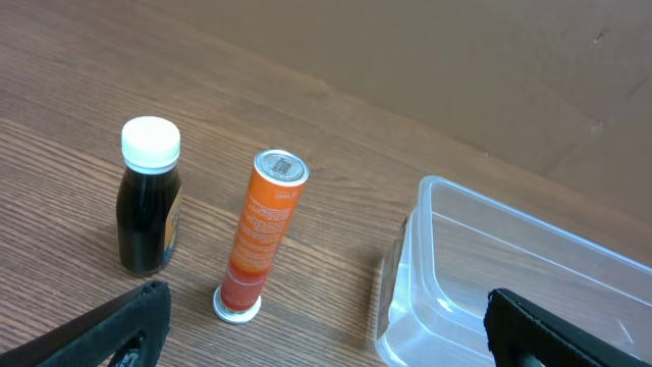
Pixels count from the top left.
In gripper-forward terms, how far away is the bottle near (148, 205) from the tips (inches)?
About 3.8 inches

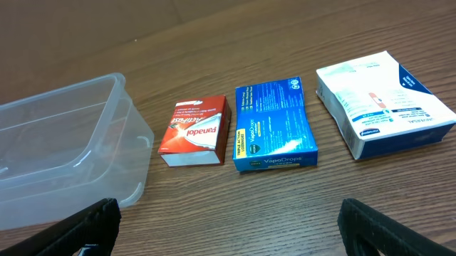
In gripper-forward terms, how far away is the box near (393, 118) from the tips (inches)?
About 4.6 inches

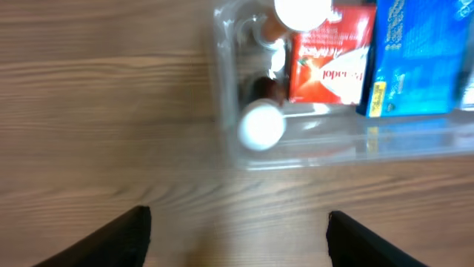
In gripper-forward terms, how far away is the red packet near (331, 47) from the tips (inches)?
About 6.5 inches

